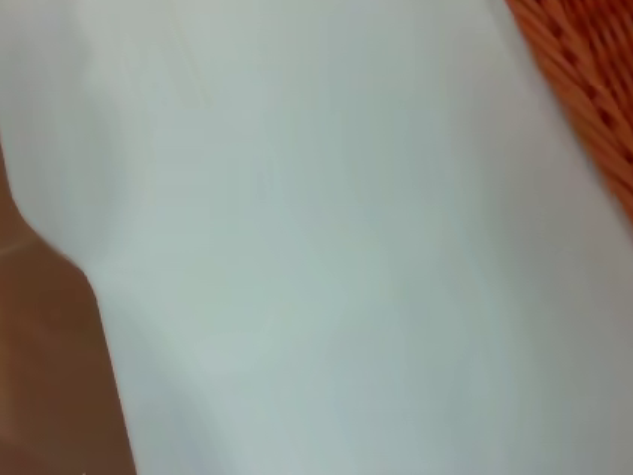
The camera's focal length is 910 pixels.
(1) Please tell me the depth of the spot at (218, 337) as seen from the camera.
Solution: Roughly 14.1in.
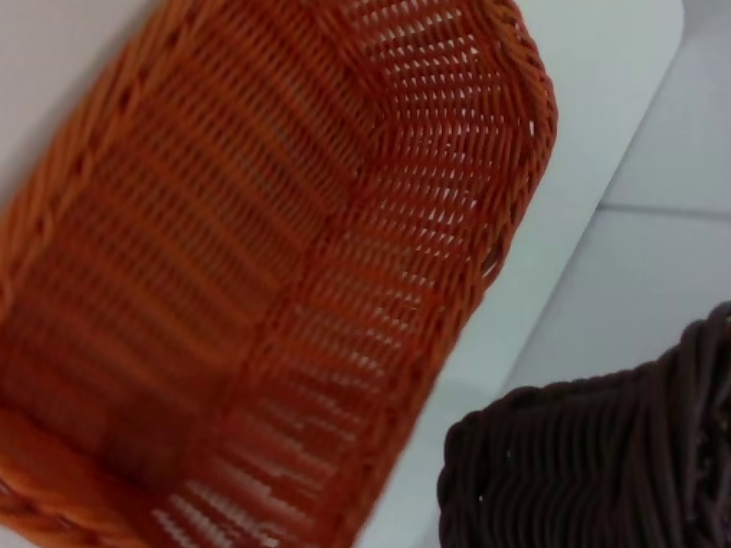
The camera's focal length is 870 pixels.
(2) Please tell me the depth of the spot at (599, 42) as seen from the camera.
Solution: Roughly 25.1in.
